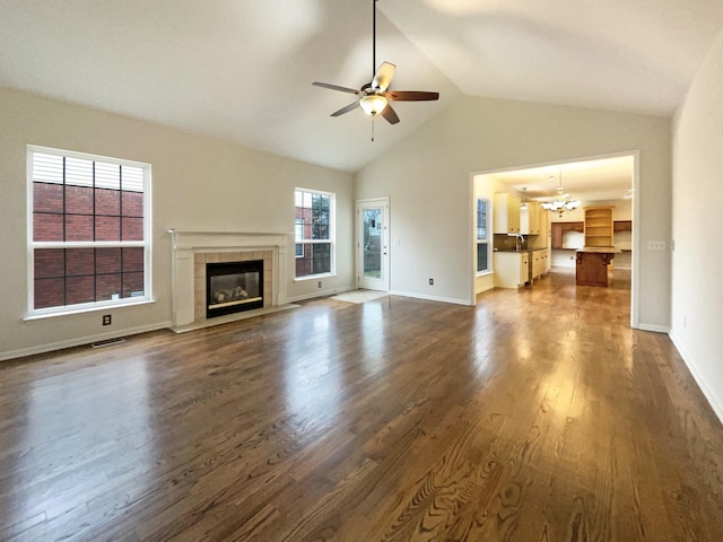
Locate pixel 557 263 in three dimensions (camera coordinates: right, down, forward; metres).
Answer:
(8.01, -0.30, 13.55)

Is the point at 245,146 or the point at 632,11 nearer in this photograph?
the point at 632,11

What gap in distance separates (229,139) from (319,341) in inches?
135

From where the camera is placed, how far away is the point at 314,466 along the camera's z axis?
1784 millimetres

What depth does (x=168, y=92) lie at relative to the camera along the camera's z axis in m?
3.84

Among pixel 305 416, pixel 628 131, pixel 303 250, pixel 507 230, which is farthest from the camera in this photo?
pixel 507 230

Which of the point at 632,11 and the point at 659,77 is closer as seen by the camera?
the point at 632,11

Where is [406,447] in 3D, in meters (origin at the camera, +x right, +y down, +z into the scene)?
(0.26, 1.04, 1.95)

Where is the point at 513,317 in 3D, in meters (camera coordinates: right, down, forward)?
(2.32, 0.72, 5.07)

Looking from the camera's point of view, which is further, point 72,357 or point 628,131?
point 628,131

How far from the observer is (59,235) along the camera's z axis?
3.78 metres

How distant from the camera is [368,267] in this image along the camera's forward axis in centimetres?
763

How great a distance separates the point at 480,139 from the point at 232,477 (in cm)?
578

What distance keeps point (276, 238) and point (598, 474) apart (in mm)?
5270

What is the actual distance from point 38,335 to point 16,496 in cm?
278

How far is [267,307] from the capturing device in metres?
5.86

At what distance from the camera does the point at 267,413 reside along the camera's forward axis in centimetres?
233

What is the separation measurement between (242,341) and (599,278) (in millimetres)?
8522

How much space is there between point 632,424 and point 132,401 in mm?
3531

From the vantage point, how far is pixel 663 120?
415 centimetres

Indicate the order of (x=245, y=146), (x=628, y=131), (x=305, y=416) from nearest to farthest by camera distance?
1. (x=305, y=416)
2. (x=628, y=131)
3. (x=245, y=146)

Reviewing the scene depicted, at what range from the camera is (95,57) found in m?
3.19

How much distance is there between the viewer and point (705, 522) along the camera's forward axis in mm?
1408
